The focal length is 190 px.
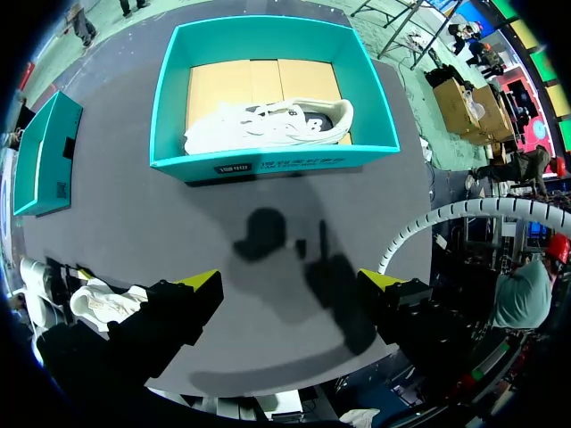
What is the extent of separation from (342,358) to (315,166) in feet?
1.665

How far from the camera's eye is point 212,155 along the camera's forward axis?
0.204 metres

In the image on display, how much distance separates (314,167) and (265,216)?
0.130 meters

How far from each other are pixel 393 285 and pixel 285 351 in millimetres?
420

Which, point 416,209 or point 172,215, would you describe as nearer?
point 172,215

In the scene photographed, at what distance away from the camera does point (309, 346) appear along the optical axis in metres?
0.364

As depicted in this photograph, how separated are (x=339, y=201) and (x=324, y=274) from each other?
0.156 meters

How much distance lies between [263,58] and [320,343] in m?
0.704

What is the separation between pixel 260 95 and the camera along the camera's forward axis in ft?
1.146

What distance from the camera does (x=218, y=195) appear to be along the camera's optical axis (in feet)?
1.104

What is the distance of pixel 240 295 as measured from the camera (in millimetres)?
339

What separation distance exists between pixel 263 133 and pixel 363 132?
8.26 inches

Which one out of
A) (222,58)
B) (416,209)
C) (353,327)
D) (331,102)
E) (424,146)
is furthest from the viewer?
(424,146)

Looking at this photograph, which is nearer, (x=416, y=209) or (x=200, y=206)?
(x=200, y=206)

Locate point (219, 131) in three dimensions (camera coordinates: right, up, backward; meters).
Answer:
(-0.107, 0.113, -0.261)

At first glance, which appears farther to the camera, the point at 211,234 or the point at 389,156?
the point at 389,156

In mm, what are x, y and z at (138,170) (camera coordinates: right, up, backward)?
(-316, 72, -300)

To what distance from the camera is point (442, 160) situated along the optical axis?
1478 mm

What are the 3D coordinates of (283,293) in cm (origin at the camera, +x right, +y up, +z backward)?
(-1.3, -18.1, -35.7)

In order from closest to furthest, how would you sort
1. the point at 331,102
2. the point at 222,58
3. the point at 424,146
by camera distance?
the point at 331,102 < the point at 222,58 < the point at 424,146

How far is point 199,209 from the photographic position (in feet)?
1.077

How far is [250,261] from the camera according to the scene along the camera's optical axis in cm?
34.6

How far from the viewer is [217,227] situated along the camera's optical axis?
33.5 centimetres
